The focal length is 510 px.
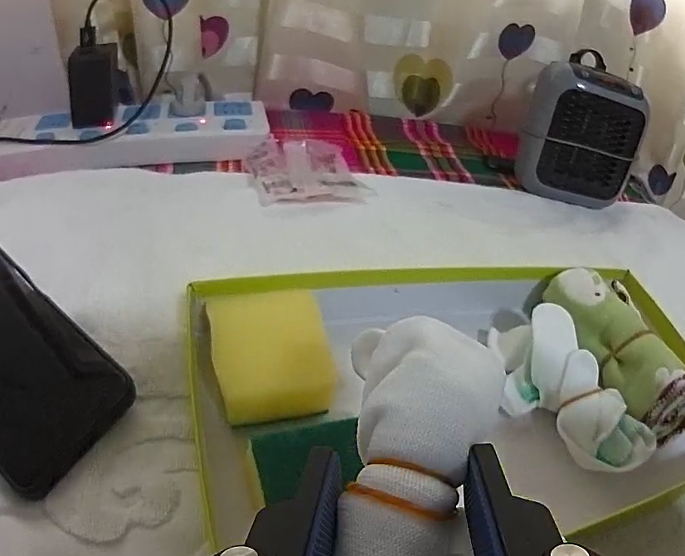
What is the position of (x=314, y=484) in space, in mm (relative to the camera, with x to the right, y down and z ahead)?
(-6, 42, 99)

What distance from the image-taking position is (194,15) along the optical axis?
0.409 meters

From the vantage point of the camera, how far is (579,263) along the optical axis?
36.8 centimetres

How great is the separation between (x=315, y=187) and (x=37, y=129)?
0.848 feet

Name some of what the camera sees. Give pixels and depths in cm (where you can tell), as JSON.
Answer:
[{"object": "green box", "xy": [201, 396]}, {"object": "yellow sponge", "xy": [272, 363], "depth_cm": 20.7}]

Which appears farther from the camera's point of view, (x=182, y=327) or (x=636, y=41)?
(x=636, y=41)

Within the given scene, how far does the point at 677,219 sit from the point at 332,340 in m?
0.444

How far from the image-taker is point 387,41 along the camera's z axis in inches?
18.55

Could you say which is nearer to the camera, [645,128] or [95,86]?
[95,86]

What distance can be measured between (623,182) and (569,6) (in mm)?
199

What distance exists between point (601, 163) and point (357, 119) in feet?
0.812

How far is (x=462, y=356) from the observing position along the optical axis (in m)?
0.125

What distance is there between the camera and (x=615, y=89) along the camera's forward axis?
386 millimetres

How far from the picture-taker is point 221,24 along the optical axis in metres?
0.442

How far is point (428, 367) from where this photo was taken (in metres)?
0.120

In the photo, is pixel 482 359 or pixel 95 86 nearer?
pixel 482 359

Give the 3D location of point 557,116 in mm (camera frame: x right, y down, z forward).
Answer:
(185, -147, 406)

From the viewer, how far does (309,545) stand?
81 millimetres
